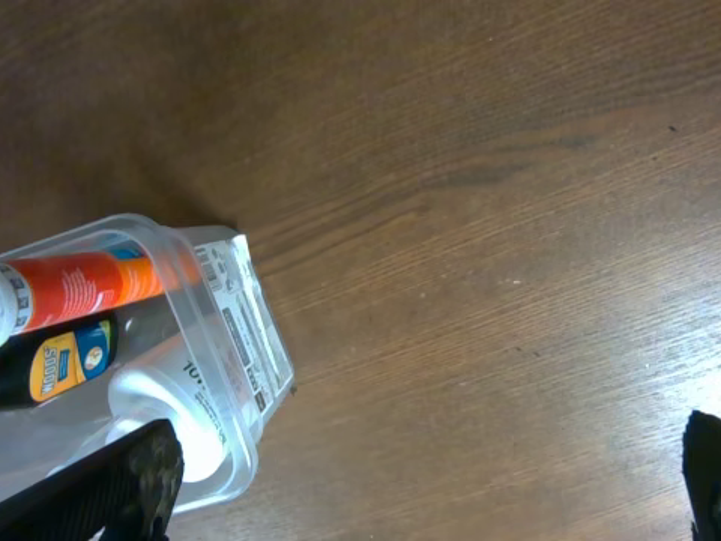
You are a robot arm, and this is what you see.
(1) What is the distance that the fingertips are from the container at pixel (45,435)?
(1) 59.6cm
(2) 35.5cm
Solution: (2) 35.5cm
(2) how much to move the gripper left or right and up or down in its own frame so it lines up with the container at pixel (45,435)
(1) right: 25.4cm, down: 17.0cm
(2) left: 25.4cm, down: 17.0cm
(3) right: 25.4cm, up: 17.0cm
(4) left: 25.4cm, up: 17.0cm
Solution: (2) left: 25.4cm, down: 17.0cm
